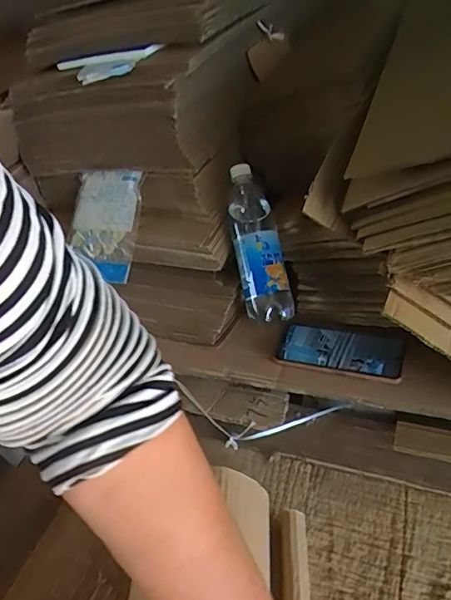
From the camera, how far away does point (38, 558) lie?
513mm

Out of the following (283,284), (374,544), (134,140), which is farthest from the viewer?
(134,140)

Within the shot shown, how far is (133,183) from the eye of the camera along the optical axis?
72.3cm

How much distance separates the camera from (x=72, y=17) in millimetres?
1146

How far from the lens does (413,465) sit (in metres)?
0.560

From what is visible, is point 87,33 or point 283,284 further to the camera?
point 87,33

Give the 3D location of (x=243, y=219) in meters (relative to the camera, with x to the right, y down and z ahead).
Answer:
(0.025, -0.114, 0.683)

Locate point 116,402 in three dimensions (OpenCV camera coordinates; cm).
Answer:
(-6.5, 6.1, 28.4)

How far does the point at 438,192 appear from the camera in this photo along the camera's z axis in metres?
0.451

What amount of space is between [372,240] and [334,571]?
0.339 meters

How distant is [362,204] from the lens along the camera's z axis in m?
0.519

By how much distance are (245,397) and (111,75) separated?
478 millimetres

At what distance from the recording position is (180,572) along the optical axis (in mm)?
289

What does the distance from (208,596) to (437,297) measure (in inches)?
15.23

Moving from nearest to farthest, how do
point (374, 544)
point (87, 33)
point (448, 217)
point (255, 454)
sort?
point (448, 217), point (374, 544), point (255, 454), point (87, 33)

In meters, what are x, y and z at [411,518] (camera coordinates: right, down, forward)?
(0.201, 0.237, 0.520)

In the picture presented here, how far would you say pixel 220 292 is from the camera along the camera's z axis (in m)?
0.686

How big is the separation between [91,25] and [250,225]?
77.6 cm

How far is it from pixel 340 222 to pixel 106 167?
411 millimetres

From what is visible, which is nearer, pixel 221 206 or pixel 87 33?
pixel 221 206

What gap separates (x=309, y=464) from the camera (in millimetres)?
578

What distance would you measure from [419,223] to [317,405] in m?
0.286
